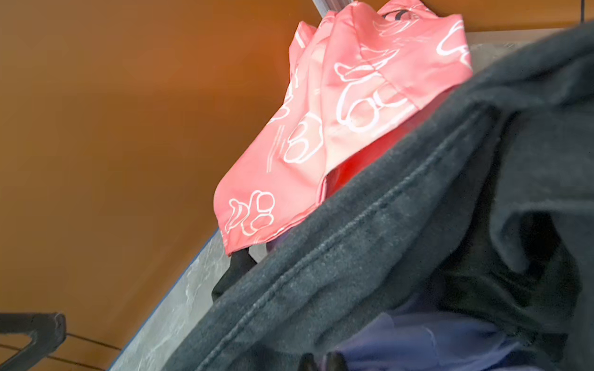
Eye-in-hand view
Distance of the surface at (207, 225) from the lens? Roughly is fine. Answer in a sentence. The z-distance from the camera to the surface at (207, 225) is 0.55 m.
distance camera the surface at (260, 327)
Roughly is fine. Answer in a sentence. By my estimate, the surface at (260, 327) is 0.10 m from the camera.
So is the surface at (8, 103) further from the camera than 0.3 m, would you say? (Y/N) Y.
Please identify which of the surface at (111, 266) and the surface at (275, 205) is nearest the camera. Answer in a sentence. Checking the surface at (111, 266) against the surface at (275, 205), the one with less depth is the surface at (275, 205).
Work out how far the surface at (139, 38) is from the camera's viewpoint. Roughly is fine. Answer in a sentence. The surface at (139, 38) lies at roughly 0.43 m from the camera.
